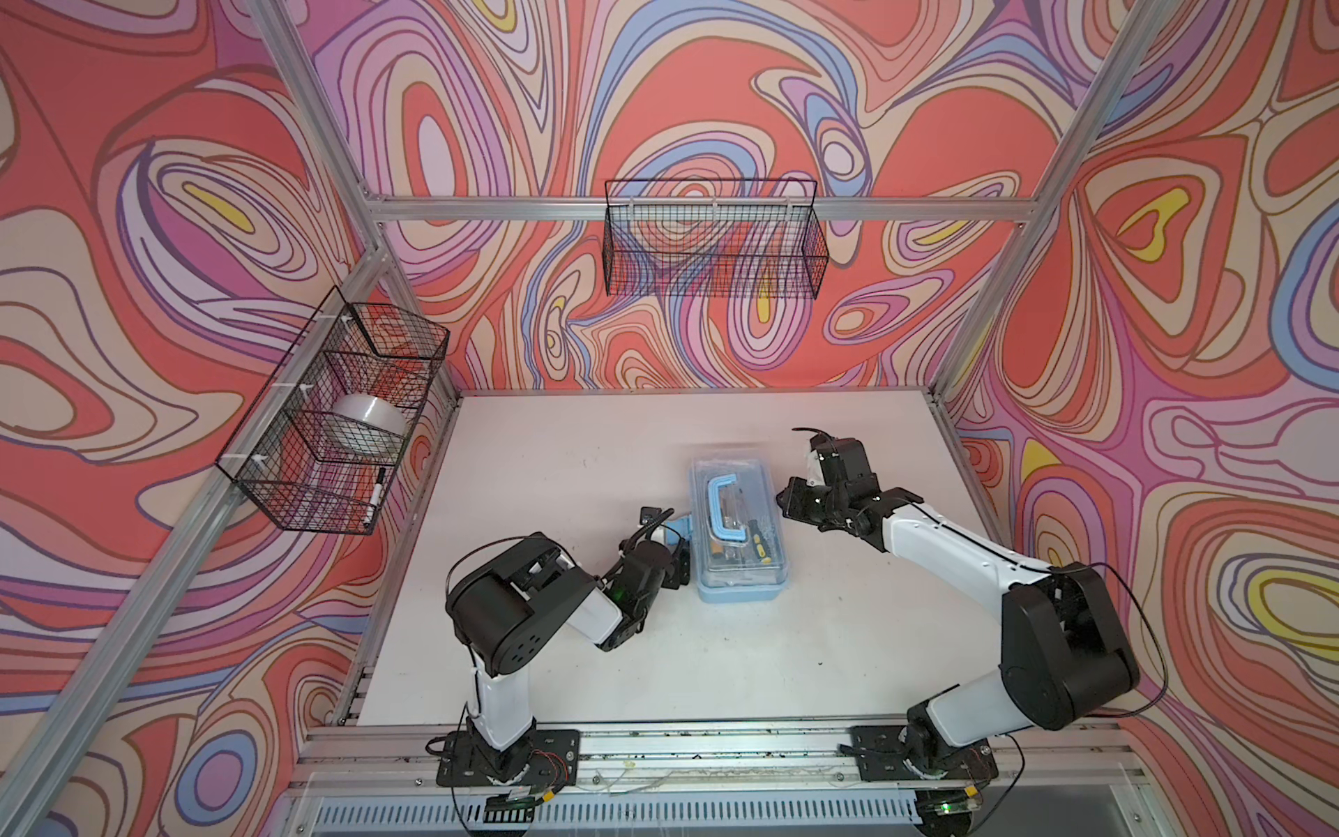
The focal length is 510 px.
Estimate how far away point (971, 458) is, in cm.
117.3
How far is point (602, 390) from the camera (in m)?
1.273
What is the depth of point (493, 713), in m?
0.577
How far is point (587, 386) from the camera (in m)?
1.268
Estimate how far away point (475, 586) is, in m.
0.509
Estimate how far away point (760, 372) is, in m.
1.245
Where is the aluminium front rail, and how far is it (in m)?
(717, 776), 0.734 m
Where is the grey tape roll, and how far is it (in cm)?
(370, 423), 72.6 cm
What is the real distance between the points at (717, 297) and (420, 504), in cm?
77.4
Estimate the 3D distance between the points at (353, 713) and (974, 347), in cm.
139.1
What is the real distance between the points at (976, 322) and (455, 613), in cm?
114.6
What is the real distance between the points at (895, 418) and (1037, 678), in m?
0.915
